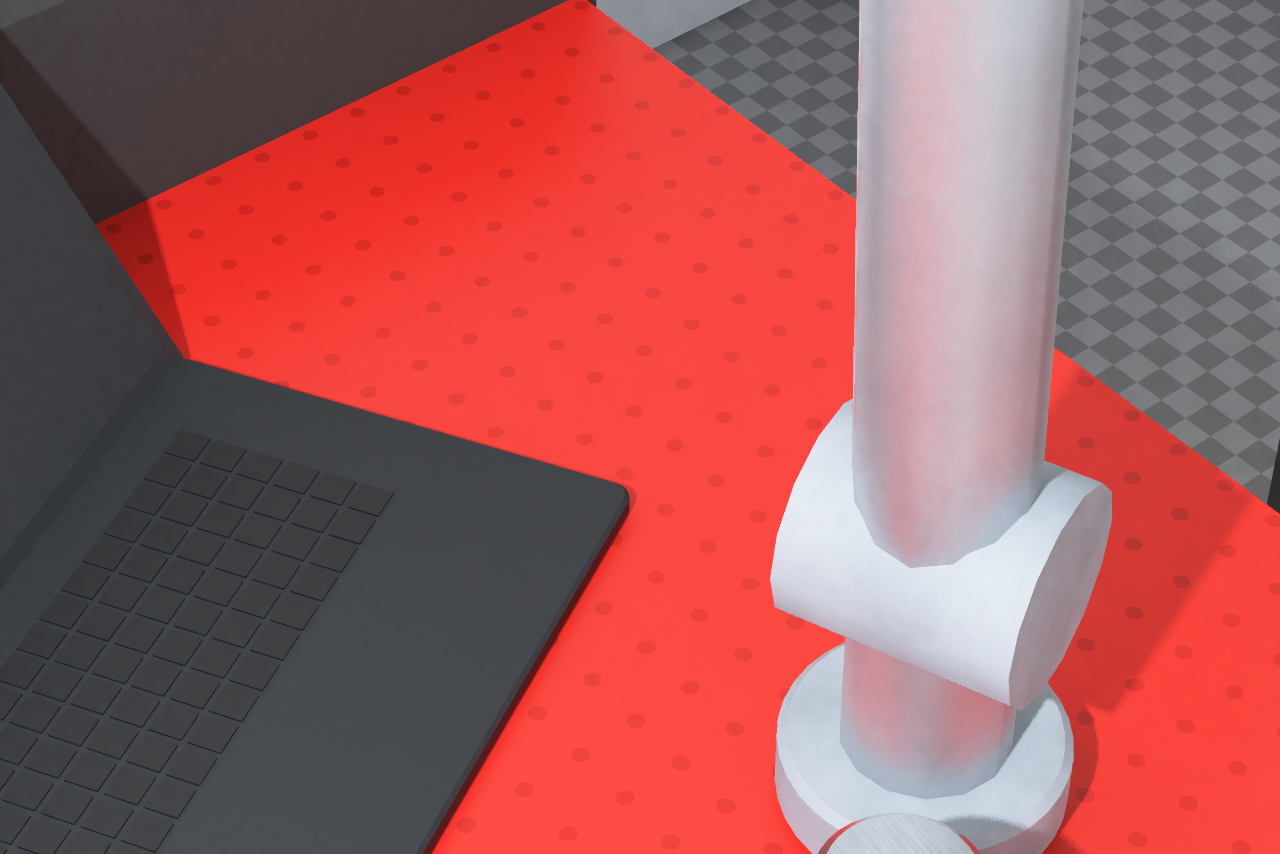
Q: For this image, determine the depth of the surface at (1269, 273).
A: approximately 2.95 m
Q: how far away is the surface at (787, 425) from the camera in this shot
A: approximately 1.46 m
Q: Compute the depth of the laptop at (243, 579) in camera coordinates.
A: approximately 1.37 m
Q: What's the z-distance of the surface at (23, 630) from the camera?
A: approximately 1.35 m
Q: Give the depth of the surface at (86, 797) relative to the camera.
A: approximately 1.28 m
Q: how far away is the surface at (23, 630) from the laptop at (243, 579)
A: approximately 0.10 m
